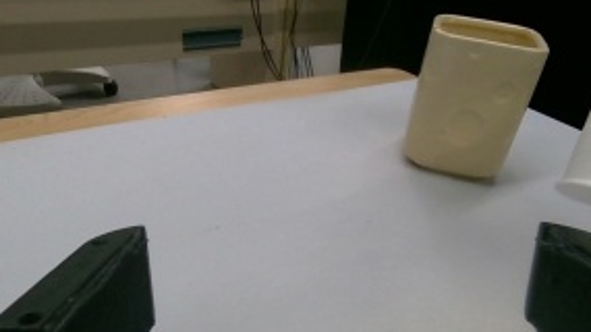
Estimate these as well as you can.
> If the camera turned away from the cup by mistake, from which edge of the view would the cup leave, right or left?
right
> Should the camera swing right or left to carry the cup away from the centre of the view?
left
